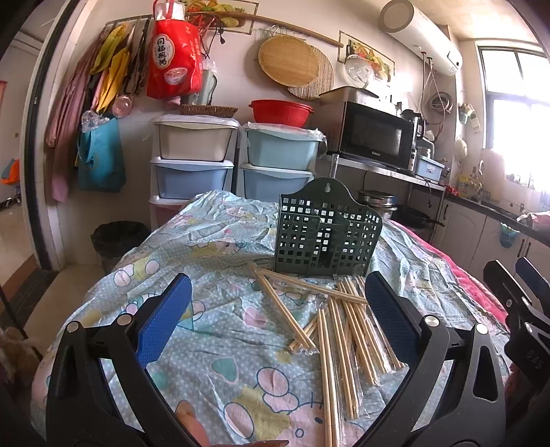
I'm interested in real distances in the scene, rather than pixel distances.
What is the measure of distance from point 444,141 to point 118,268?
231.7cm

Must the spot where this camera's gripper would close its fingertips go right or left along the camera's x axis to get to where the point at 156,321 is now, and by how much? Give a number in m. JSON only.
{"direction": "left", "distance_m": 0.046}

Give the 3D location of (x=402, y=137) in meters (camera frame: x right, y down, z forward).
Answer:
(0.639, -0.407, 0.860)

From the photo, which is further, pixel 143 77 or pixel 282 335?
pixel 143 77

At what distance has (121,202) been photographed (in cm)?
96.5

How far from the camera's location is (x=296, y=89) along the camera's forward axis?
3.484 ft

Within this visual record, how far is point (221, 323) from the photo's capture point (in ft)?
0.723

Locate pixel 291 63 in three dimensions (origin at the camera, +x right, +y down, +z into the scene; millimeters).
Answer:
(100, -895, 978)

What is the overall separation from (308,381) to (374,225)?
0.857 feet

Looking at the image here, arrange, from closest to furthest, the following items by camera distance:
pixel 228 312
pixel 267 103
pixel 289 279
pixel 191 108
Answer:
pixel 228 312
pixel 289 279
pixel 191 108
pixel 267 103

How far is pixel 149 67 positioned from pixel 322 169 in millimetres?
1034

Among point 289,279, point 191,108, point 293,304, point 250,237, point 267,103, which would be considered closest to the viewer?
point 293,304

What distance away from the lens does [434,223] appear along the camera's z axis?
133.3cm

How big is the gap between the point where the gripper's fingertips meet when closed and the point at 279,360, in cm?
12.1

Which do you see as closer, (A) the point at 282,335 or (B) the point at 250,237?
(A) the point at 282,335

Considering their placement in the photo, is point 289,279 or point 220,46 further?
point 220,46

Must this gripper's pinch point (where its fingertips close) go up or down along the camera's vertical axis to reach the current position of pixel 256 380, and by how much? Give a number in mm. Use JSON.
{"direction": "down", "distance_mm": 116}

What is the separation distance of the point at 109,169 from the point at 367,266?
109.0cm

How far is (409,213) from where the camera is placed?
136.3 cm

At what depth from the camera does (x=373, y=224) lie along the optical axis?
0.328 m

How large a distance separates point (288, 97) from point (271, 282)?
1114mm

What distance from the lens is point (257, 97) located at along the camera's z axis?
103.9cm

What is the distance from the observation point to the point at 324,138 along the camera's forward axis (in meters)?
0.883

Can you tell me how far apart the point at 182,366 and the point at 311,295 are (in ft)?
0.662

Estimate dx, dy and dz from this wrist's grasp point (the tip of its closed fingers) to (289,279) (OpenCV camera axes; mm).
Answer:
(24, 58, 187)

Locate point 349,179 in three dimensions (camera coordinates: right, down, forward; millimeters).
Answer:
(523, -277, 1396)

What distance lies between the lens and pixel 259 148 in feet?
2.668
